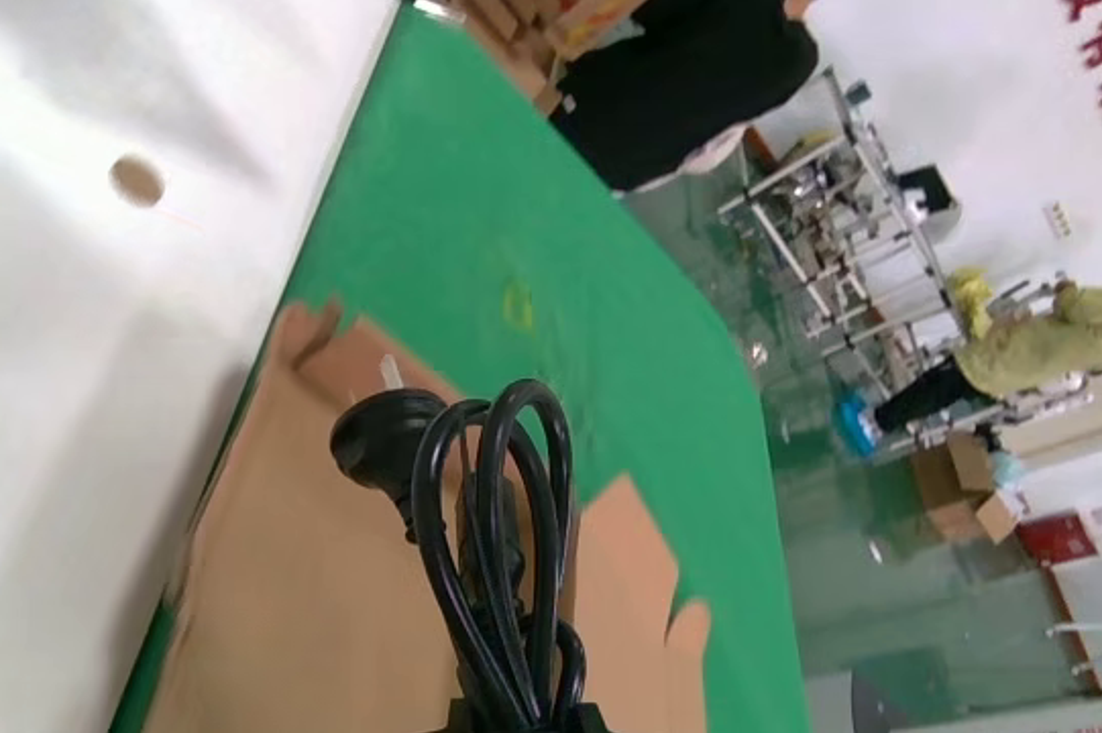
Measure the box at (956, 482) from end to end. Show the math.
True size ≈ 63.9 cm
Endpoints: (938, 446), (984, 537)
Size in the image = √((984 − 938)² + (537 − 446)²) = 102 px
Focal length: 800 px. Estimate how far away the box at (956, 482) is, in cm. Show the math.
Depth = focal length × true size / size in the image = 800 × 63.9 / 102 = 501.2 cm
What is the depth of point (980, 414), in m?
4.798
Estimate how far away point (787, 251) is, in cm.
452.6
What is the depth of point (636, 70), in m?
2.165
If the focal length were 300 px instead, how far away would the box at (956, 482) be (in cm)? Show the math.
Depth = focal length × true size / size in the image = 300 × 63.9 / 102 = 187.9 cm
